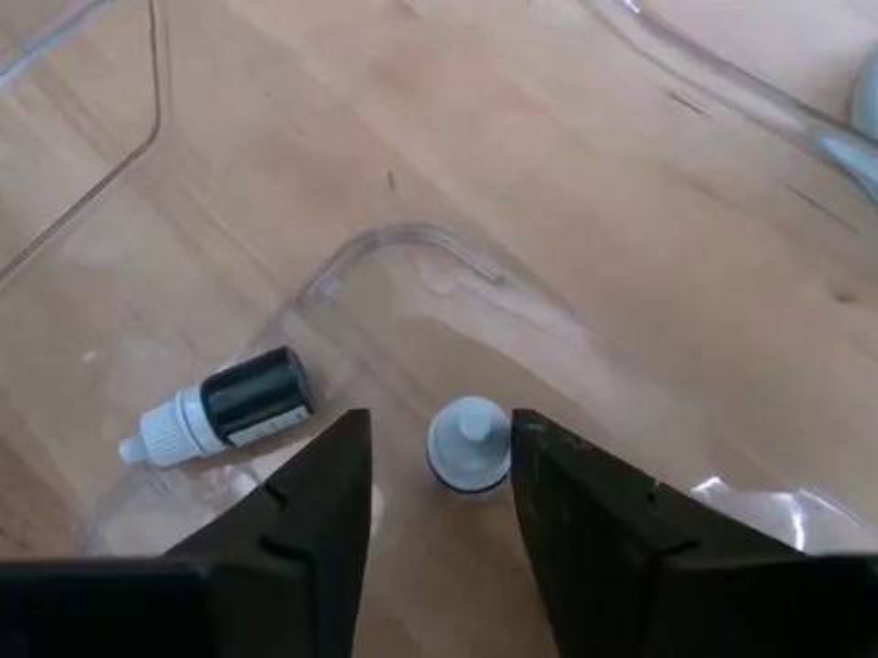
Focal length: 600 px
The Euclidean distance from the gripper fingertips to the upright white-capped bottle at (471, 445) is 0.8 cm.
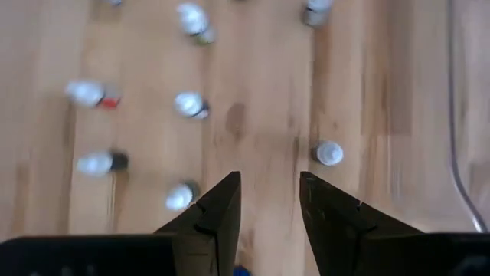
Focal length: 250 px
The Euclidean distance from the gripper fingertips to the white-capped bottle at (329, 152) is 8.2 cm.
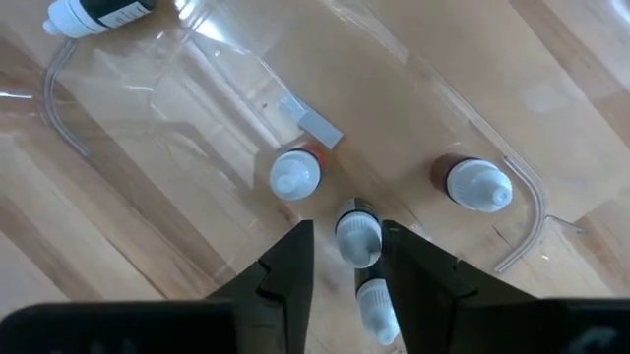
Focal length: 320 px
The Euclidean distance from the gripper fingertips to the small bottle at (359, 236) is 0.4 cm.
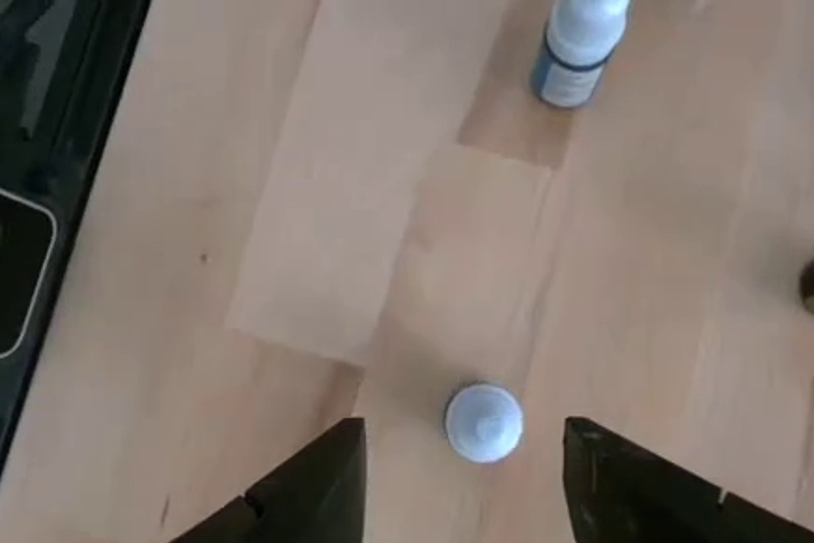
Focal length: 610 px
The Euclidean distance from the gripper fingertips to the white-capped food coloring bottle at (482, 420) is 2.2 cm.
